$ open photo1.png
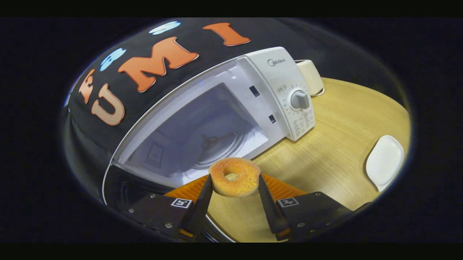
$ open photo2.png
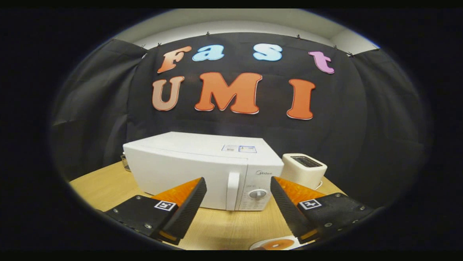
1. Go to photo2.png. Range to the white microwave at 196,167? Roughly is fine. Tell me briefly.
25 cm, roughly.
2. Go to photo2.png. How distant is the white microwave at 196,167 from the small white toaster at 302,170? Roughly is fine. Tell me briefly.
32 cm
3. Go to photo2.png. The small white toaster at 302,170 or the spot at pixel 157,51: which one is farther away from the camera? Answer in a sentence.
The spot at pixel 157,51 is the more distant one.
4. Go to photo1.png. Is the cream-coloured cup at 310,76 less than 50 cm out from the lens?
yes
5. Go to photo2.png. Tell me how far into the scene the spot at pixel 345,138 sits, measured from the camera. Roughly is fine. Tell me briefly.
About 60 cm from the camera.
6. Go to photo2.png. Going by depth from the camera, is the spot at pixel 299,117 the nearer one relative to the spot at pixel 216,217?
no
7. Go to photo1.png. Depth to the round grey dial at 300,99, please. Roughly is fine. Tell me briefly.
Around 17 cm.
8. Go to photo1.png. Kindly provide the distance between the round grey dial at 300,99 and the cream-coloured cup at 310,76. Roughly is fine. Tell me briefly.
Around 22 cm.
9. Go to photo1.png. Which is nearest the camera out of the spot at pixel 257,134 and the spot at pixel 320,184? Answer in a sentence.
The spot at pixel 320,184 sits closer.
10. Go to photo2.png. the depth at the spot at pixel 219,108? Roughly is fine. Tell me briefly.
Roughly 72 cm.
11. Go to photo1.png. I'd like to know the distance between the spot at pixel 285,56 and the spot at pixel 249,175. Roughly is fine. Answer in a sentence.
It's about 20 cm.
